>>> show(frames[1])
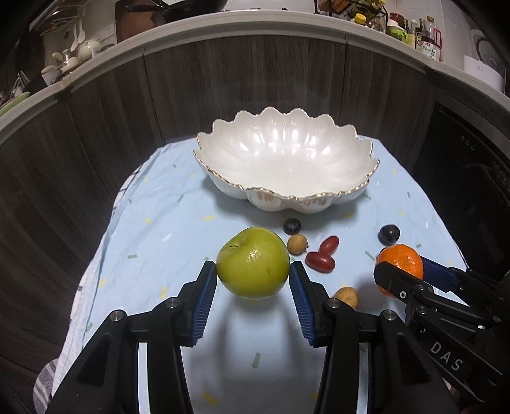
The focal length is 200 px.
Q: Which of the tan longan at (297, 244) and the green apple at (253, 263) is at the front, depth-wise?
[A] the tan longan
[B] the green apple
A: B
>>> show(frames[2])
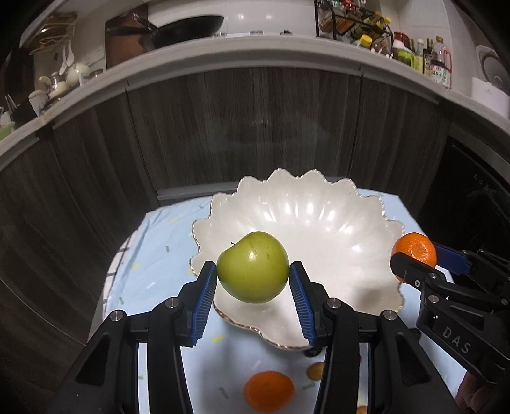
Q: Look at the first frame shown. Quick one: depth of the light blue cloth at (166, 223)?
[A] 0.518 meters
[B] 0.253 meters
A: B
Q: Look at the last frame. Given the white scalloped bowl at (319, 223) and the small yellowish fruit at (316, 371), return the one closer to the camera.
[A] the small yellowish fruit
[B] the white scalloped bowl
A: A
